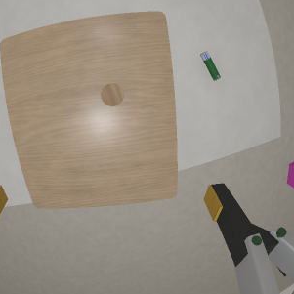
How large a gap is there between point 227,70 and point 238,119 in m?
0.093

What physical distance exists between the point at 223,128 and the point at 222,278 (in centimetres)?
236.2

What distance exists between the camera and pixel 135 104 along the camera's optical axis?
0.984 ft

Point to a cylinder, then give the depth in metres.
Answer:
(112, 95), 0.264 metres

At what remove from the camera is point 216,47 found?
29.0cm

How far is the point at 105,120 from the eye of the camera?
302 millimetres

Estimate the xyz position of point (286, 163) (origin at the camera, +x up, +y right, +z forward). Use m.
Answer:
(-0.162, 1.256, 1.420)

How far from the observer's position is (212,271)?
1751mm

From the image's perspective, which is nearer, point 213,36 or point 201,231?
point 213,36

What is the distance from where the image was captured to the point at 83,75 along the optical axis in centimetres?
27.4

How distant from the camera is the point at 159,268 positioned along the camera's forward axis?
1.585 meters

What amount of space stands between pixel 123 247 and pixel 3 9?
1627 mm

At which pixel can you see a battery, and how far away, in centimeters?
(210,65), 28.6 centimeters

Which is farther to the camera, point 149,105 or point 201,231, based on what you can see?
point 201,231

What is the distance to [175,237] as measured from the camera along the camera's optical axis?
1.465 meters

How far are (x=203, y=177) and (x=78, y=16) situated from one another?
1.252m

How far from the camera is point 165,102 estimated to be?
30.6 cm

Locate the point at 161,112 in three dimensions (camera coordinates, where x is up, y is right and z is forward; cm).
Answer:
(5.7, 2.4, 31.0)
